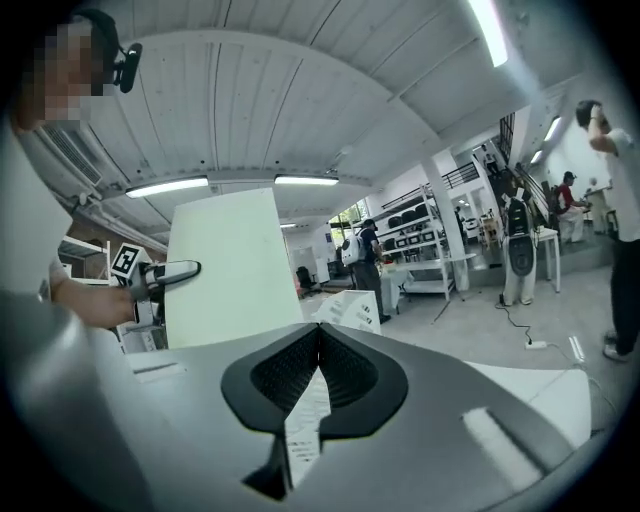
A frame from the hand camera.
Along the optical axis, what's the offset from the spot at column 369, row 133 to the spot at column 305, row 314?
Answer: 1.47 metres
Estimate how far from the lens the spot at column 205, row 276 is.
Answer: 0.22 metres
Which is farther away in this picture, the spot at column 256, row 273 or the spot at column 449, row 328?
Answer: The spot at column 449, row 328
